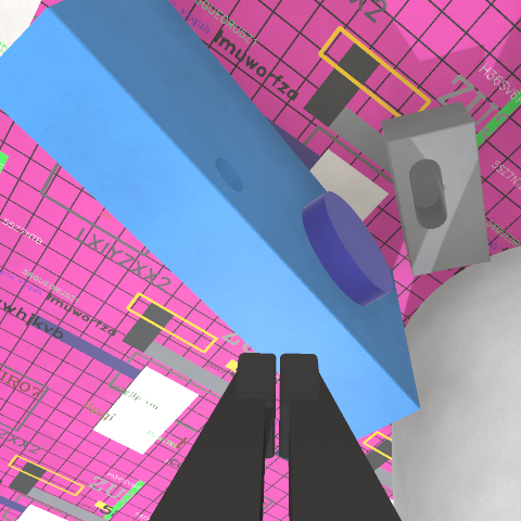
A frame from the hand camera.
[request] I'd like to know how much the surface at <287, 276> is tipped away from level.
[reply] roughly 1°
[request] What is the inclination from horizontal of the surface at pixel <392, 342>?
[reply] roughly 90°
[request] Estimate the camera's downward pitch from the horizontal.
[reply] roughly 57°
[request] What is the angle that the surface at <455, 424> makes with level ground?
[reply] roughly 87°
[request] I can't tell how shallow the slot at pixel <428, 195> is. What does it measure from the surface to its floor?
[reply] roughly 2.0 cm
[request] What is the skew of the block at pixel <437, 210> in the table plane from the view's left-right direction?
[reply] roughly 73°
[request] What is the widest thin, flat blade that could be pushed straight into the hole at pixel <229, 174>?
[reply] roughly 1.3 cm
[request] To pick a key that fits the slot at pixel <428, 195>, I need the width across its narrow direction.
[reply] roughly 1.3 cm
